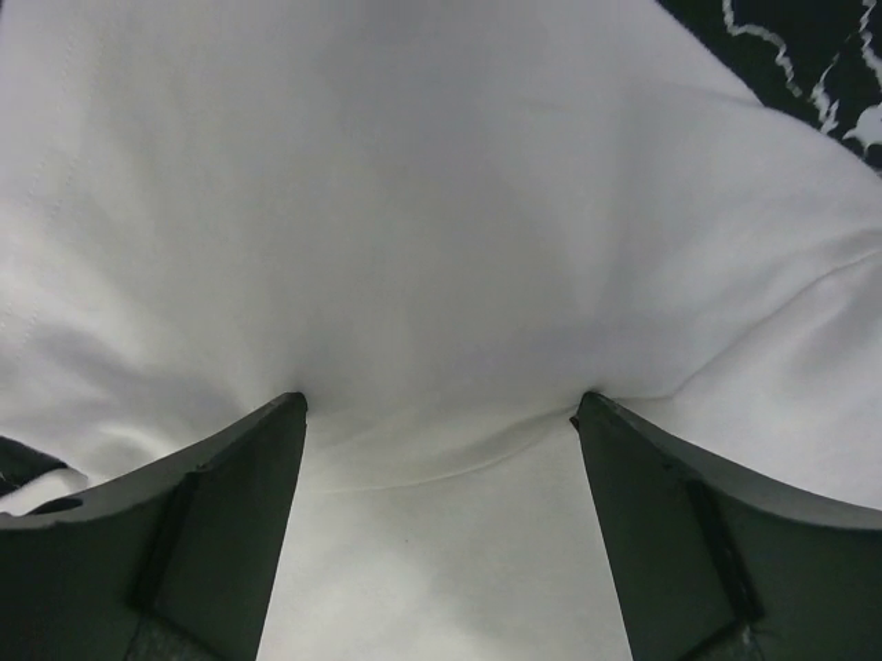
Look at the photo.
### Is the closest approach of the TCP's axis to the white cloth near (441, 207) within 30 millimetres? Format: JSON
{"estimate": false}

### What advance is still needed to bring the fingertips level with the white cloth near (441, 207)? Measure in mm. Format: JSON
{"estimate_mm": 30}

